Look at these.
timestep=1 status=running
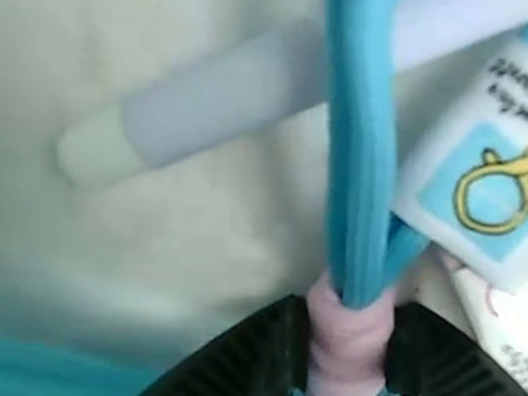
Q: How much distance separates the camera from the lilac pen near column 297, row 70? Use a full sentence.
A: The estimated depth of the lilac pen near column 297, row 70 from the camera is 4.6in.
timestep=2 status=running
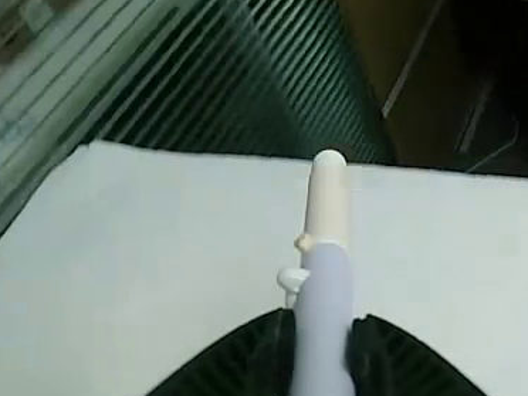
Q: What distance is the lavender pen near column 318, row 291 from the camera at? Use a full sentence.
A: The range from the camera to the lavender pen near column 318, row 291 is 5.7in.
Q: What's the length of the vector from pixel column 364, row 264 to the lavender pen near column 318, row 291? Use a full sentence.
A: The straight-line distance between pixel column 364, row 264 and the lavender pen near column 318, row 291 is 14.1in.
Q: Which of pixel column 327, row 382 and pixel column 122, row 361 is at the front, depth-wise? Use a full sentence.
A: For pixel column 327, row 382 versus pixel column 122, row 361, closer to the camera is pixel column 327, row 382.
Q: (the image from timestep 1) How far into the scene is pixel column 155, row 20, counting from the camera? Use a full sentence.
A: From where the picture was taken, pixel column 155, row 20 is about 5.0in away.
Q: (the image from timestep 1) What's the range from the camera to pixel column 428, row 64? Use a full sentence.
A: The depth of pixel column 428, row 64 is 5.1in.
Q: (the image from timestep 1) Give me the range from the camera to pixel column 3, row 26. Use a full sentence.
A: Measured from the camera, pixel column 3, row 26 is 5.2in away.
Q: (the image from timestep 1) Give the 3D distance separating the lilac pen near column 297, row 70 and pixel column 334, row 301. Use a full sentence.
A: The segment joining the lilac pen near column 297, row 70 and pixel column 334, row 301 has a length of 1.7in.
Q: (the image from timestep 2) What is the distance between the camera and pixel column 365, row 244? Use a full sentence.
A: The z-distance from the camera to pixel column 365, row 244 is 20.0in.
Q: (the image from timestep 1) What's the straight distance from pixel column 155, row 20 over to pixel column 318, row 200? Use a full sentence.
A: The estimated distance from pixel column 318, row 200 to pixel column 155, row 20 is 1.9in.
